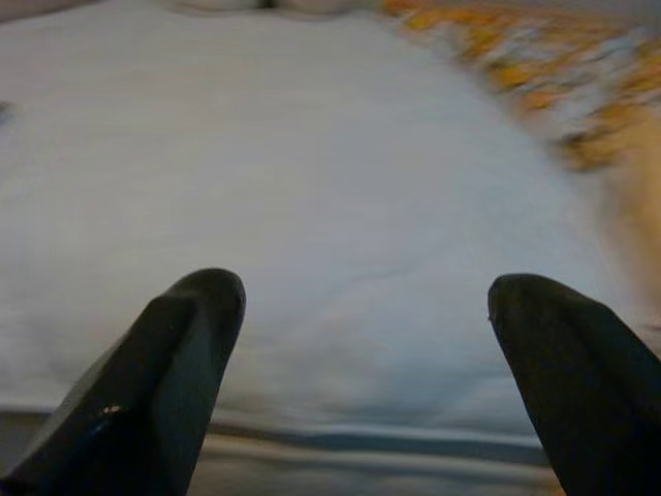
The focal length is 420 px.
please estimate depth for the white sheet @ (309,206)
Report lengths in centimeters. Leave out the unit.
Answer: 39.5
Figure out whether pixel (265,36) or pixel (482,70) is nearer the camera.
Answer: pixel (482,70)
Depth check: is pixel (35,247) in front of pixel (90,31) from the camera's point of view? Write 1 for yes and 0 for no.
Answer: 1
